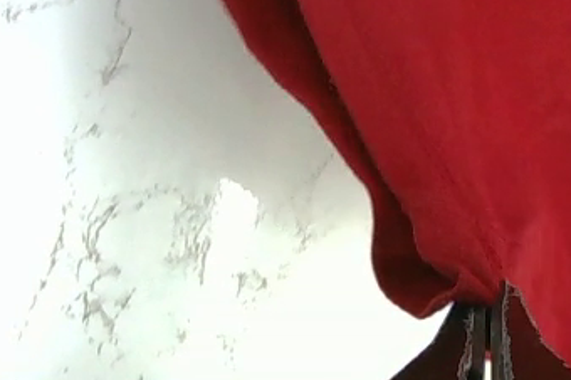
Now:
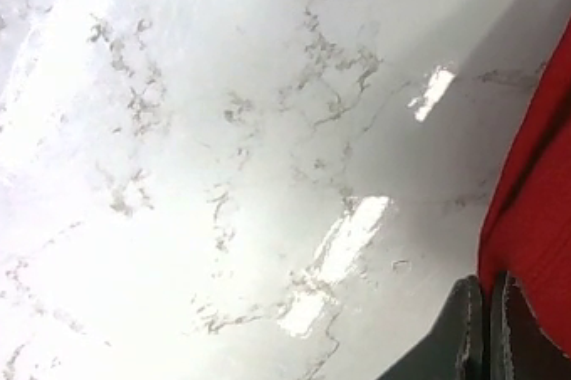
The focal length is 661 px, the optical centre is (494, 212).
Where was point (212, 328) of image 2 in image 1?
[10, 16]
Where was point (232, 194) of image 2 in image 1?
out of view
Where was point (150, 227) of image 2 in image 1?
out of view
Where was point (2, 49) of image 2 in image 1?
out of view
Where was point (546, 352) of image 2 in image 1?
on the gripper
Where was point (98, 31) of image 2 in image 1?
out of view
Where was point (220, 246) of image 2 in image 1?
out of view
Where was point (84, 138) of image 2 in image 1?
out of view
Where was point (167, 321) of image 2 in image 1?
out of view
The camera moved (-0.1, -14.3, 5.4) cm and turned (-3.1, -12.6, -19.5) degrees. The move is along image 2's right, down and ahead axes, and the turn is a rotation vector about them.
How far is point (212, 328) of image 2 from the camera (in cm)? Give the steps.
Match in image 1: (10, 16)
Lens distortion: too large to triangulate
Estimated depth ≈ 17.1 cm
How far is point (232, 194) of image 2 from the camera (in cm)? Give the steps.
Match in image 1: out of view, so can't triangulate
Estimated depth ≈ 15.7 cm
